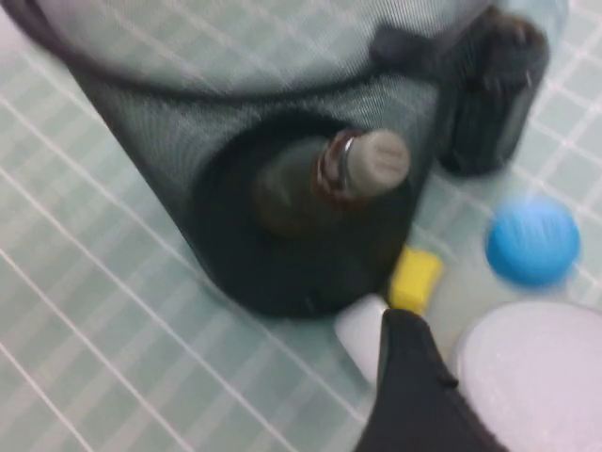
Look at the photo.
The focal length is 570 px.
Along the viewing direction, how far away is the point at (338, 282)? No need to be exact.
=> 42 cm
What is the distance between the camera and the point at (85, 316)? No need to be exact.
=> 45 cm
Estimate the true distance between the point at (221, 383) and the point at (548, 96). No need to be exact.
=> 36 cm
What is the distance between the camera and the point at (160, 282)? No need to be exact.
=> 45 cm
